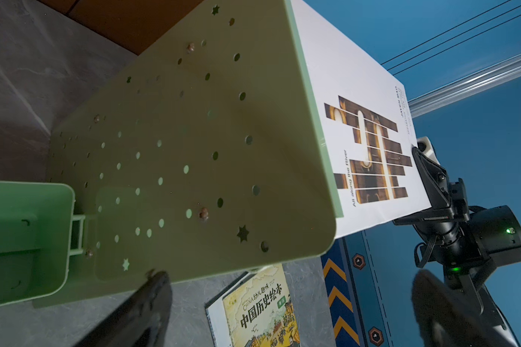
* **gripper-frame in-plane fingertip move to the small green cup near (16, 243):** Left: 29.4cm, down: 12.2cm.
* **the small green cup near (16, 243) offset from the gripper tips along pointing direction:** 12.9cm.
